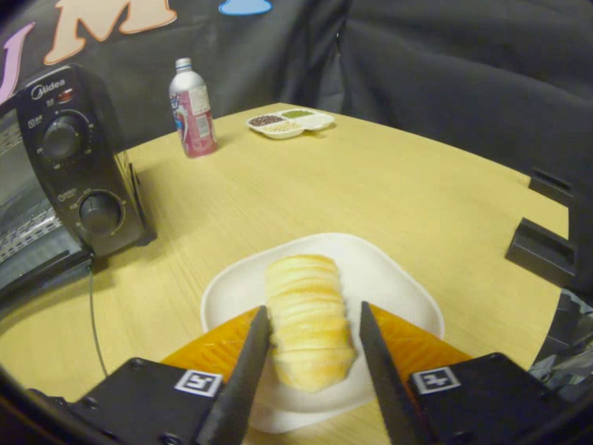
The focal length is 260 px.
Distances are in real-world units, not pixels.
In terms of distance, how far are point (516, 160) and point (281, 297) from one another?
0.813 meters

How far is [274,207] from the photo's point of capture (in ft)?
0.872

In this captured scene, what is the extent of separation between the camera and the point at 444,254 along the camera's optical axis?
0.191m

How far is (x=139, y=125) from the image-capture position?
537 millimetres

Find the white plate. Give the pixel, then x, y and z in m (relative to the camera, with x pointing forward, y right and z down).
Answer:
(397, 281), at (0.164, 0.068, 0.047)

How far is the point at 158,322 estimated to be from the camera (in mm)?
163

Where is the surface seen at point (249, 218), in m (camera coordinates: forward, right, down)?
(0.256, -0.047, -0.004)

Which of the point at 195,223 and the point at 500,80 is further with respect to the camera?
the point at 500,80

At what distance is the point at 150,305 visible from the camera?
0.175 m

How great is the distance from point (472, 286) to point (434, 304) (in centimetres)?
5.5

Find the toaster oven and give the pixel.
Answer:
(37, 185)

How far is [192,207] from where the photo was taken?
0.284 meters

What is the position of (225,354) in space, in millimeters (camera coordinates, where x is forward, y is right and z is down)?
(94, -31, 65)

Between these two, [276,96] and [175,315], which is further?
[276,96]

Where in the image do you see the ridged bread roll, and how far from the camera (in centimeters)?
(307, 320), 13.3 centimeters

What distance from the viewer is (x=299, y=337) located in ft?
0.410

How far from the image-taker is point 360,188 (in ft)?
0.924

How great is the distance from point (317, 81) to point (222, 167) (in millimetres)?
684

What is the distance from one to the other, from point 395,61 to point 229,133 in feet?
2.011

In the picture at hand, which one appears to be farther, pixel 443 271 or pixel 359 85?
pixel 359 85
